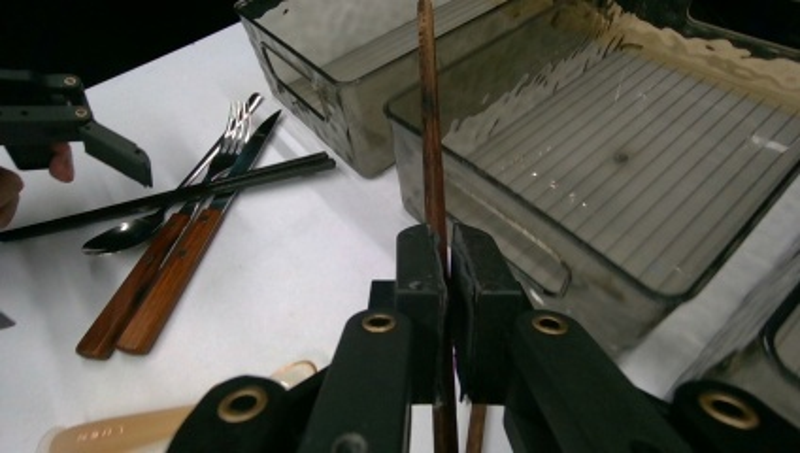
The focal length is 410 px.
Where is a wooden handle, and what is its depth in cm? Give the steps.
Location: (95, 346)
Endpoints: (88, 358), (184, 213)
Size in the image = √((184 - 88)² + (358 - 213)²) = 174 px
Actual size ≈ 9.8 cm
Distance = focal length × actual size / size in the image = 410 × 9.8 / 174 = 23.1 cm
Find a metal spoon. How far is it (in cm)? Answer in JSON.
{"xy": [121, 238], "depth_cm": 25.7}
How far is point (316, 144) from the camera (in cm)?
31.3
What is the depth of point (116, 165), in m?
0.23
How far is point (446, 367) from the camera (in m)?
0.08
